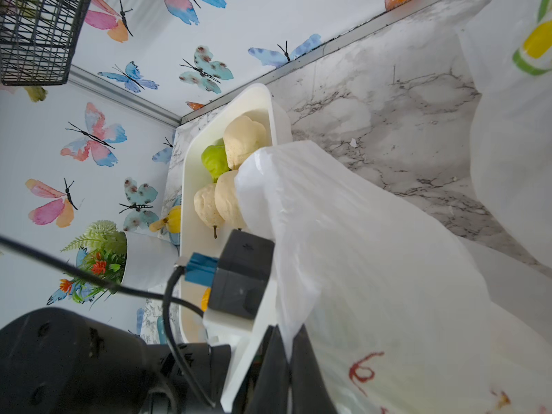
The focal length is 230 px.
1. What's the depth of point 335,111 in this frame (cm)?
Estimated at 33.1 cm.
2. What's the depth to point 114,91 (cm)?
Around 62.4 cm.
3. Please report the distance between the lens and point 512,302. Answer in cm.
Somewhere near 18.3 cm.
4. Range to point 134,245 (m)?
0.496 m from the camera.
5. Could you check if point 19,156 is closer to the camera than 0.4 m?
no
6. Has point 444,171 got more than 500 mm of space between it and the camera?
no
